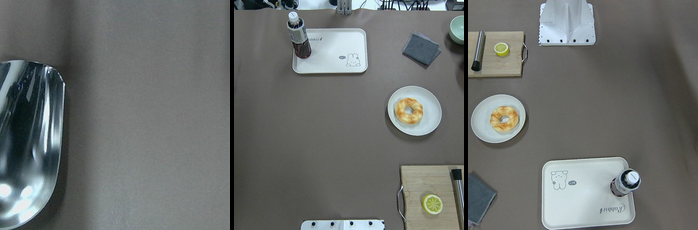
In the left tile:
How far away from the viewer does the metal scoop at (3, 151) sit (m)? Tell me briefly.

The camera sees the metal scoop at (3, 151) at a depth of 0.264 m.

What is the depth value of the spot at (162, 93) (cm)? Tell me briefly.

The spot at (162, 93) has a depth from the camera of 29.5 cm.

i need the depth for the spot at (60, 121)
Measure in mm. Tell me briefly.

The camera is separated from the spot at (60, 121) by 288 mm.

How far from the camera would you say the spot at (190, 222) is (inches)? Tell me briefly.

The spot at (190, 222) lies at roughly 11.9 in from the camera.

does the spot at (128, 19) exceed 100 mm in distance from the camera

yep

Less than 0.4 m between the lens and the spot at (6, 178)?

yep

